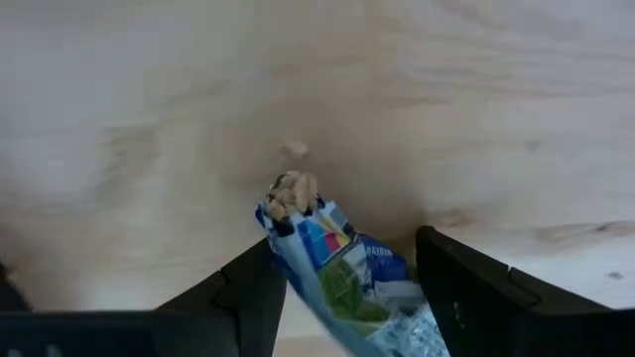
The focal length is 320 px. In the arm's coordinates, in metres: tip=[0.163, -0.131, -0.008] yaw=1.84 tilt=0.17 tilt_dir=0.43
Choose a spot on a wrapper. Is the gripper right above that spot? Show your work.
Wrapper: pixel (298, 238)
Going straight down, the gripper lands at: (349, 238)
Error right in the picture: about -0.016 m
Error up in the picture: about 0.018 m
Picture right, in the arm's axes = (cos(yaw), sin(yaw)) = (cos(1.84), sin(1.84)) = (-0.266, 0.964)
Picture up, in the arm's axes = (-sin(yaw), cos(yaw)) = (-0.964, -0.266)
Move = error right * picture right + error up * picture up = -0.016 * (-0.266, 0.964) + 0.018 * (-0.964, -0.266) = (-0.013, -0.020) m
New position = tip + move = (0.163, -0.131) + (-0.013, -0.020) = (0.150, -0.151) m
Length of the move = sqrt((-0.013)^2 + (-0.020)^2) = 0.024 m
Lined up (within 0.02 m)? 0.024 >= 0.02, so no
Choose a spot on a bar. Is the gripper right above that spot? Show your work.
Bar: pixel (337, 270)
Going straight down, the gripper lands at: (349, 238)
Error right in the picture: about -0.006 m
Error up in the picture: about 0.009 m, after correcting for the viewing angle (in raw pixels, the point is below the landing spot)
Picture right, in the arm's axes = (cos(yaw), sin(yaw)) = (cos(1.84), sin(1.84)) = (-0.266, 0.964)
Picture up, in the arm's axes = (-sin(yaw), cos(yaw)) = (-0.964, -0.266)
Move = error right * picture right + error up * picture up = -0.006 * (-0.266, 0.964) + 0.009 * (-0.964, -0.266) = (-0.007, -0.008) m
New position = tip + move = (0.163, -0.131) + (-0.007, -0.008) = (0.156, -0.139) m
Length of the move = sqrt((-0.007)^2 + (-0.008)^2) = 0.011 m
Lined up (within 0.02 m)? 0.011 < 0.02, so yes
